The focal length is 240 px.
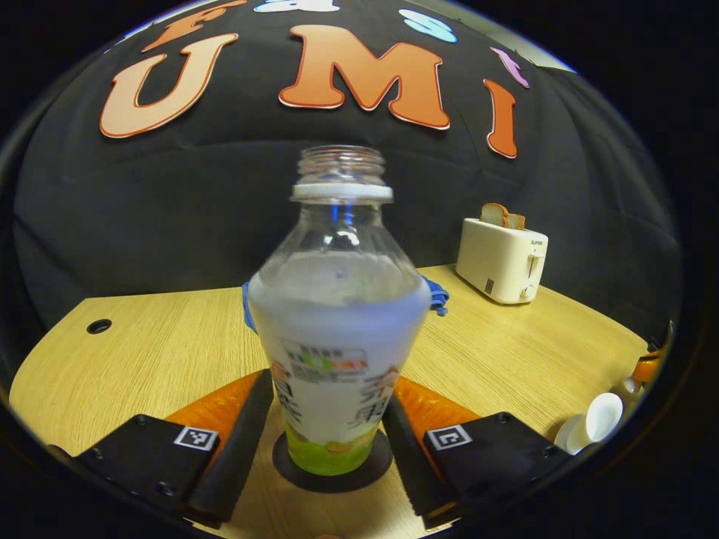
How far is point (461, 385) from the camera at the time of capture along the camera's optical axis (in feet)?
0.335

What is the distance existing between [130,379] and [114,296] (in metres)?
0.146

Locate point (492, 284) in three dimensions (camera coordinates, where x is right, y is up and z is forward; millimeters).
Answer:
(127, -15, 202)

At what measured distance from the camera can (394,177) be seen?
209 mm

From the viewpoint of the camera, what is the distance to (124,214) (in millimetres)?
130

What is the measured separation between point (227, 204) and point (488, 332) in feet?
0.761

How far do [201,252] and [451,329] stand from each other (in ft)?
0.699

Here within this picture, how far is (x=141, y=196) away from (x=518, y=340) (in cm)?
32.9

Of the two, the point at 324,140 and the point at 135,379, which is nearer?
the point at 135,379

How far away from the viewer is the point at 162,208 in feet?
0.477

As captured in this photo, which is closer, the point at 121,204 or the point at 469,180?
the point at 121,204

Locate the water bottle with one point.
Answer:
(339, 329)

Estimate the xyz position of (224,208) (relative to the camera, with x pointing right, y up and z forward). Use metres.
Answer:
(-0.109, 0.059, 0.168)

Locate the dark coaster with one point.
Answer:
(332,483)

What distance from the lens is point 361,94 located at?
16.3 centimetres

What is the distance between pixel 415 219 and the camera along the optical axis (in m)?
0.238

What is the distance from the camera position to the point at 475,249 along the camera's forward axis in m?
0.234

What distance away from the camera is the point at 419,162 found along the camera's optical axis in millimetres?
211

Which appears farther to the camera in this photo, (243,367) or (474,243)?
(474,243)
